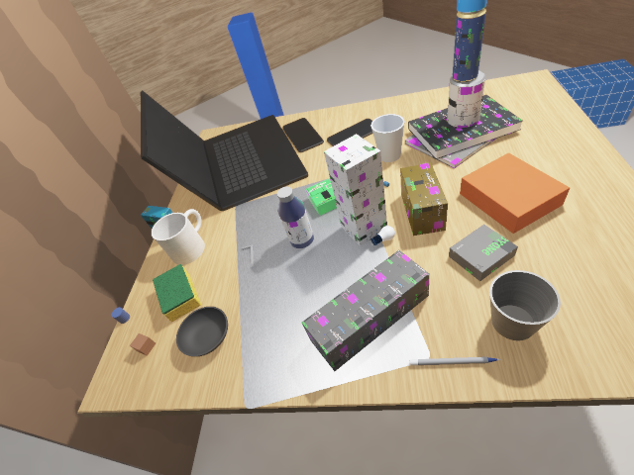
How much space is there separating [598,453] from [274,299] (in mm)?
1084

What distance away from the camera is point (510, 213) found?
655 millimetres

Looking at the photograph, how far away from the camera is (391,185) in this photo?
0.831m

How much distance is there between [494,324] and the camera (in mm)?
554

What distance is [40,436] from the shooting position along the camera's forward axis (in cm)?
73.7

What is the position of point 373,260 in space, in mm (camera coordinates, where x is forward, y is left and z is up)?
(702, -111, -45)

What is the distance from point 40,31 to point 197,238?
2.018ft

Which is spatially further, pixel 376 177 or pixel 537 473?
pixel 537 473

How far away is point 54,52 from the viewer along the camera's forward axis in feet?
2.852

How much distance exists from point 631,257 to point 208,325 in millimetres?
744

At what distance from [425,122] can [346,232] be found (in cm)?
37.7

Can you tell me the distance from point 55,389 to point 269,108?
5.809 ft

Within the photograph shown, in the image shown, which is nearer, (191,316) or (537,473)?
(191,316)

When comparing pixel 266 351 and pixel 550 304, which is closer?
pixel 550 304

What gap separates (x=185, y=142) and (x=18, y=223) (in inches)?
16.62

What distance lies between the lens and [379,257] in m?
0.704

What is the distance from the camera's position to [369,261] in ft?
2.304

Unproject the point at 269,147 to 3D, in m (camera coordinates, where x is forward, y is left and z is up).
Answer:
(1.018, 0.133, 0.254)

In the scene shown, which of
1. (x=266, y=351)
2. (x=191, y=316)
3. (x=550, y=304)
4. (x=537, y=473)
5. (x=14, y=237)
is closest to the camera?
(x=550, y=304)

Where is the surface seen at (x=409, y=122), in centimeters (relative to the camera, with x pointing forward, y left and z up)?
(91.9, -23.7, 29.5)

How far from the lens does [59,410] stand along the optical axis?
781 millimetres

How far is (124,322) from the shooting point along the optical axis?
28.63 inches

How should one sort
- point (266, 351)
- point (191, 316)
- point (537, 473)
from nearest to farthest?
point (266, 351) < point (191, 316) < point (537, 473)
